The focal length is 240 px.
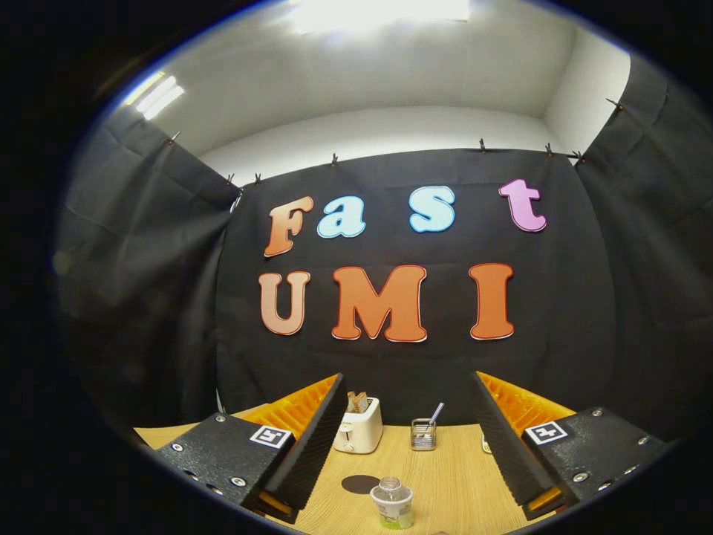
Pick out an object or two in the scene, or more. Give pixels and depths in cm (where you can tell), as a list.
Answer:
- straw (437, 412): 61.3 cm
- light wooden table (446, 475)
- cream toaster (359, 431): 49.5 cm
- green-and-white label (392, 503)
- dark round flat coaster (360, 484)

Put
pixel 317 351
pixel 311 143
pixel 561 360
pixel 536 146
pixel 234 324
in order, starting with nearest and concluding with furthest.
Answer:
pixel 561 360 → pixel 317 351 → pixel 234 324 → pixel 536 146 → pixel 311 143

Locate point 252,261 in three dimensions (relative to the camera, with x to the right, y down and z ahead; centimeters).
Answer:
(-55.2, -3.7, 119.8)

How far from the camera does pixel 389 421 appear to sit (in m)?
0.70

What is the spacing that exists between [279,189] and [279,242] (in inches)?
18.19

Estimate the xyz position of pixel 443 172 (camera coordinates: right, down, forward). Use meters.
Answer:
(0.385, -0.526, 1.020)

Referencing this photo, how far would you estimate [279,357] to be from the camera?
3.138 feet

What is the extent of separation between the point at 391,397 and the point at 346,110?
265.6 centimetres

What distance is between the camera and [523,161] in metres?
0.92

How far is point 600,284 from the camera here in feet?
1.93

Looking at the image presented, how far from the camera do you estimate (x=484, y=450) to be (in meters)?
0.41

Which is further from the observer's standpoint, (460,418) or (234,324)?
(234,324)

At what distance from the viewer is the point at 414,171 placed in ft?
3.52

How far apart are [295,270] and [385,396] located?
2.269ft

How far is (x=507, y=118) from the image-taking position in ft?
5.03

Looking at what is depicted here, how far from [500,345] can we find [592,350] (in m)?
0.40

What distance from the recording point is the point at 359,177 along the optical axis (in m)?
1.17

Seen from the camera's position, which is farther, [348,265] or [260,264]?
[260,264]
